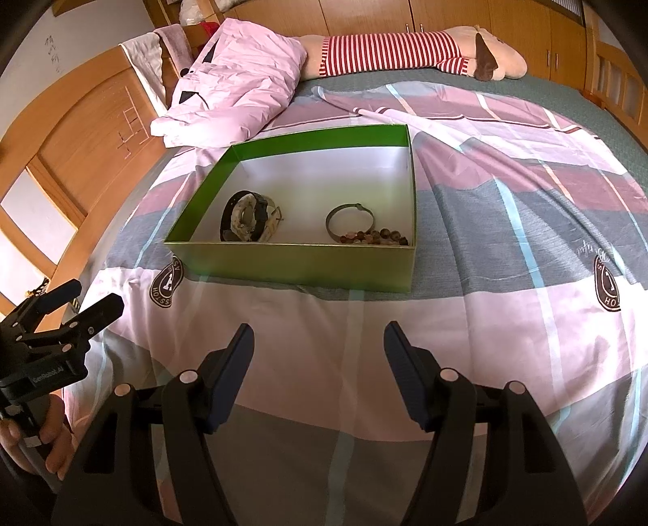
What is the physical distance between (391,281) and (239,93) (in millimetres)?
616

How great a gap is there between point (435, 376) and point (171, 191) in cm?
61.1

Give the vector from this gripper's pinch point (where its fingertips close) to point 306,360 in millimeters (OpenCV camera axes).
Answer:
(-14, 52, 87)

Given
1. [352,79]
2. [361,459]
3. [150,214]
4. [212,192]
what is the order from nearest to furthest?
[361,459] → [212,192] → [150,214] → [352,79]

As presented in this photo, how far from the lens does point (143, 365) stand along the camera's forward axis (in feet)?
0.804

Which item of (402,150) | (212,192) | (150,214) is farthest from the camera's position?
(150,214)

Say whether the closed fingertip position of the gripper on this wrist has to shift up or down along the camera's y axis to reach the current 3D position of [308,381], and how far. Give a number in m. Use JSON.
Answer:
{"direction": "down", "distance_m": 0.068}

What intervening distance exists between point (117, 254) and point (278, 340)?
463 millimetres

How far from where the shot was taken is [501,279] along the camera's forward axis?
0.207 meters

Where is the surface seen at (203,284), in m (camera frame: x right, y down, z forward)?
(-0.153, 0.027, 0.300)

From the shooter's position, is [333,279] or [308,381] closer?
[308,381]

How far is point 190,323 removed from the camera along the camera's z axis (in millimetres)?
269

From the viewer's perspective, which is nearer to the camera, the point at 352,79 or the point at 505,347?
the point at 505,347

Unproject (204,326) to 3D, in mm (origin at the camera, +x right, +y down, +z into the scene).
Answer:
(-136, 74, 263)

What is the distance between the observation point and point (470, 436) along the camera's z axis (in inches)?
1.78

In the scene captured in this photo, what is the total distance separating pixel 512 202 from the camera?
23.7cm

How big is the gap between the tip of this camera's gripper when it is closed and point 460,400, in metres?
0.082

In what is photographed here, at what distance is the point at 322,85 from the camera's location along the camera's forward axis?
687mm

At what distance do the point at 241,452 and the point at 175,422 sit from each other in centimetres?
18.0

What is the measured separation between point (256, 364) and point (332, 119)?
0.505 metres

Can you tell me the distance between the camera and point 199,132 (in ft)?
1.591

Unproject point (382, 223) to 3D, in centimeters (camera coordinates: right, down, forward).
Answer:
(7.2, -4.7, 28.2)

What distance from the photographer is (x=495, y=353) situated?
0.562 feet

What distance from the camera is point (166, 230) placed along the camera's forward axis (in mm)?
401

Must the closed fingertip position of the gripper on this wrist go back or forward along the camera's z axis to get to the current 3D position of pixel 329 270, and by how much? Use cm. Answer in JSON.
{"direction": "forward", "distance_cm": 9.0}

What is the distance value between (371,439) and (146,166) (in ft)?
2.667

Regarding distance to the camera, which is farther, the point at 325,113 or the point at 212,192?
the point at 325,113
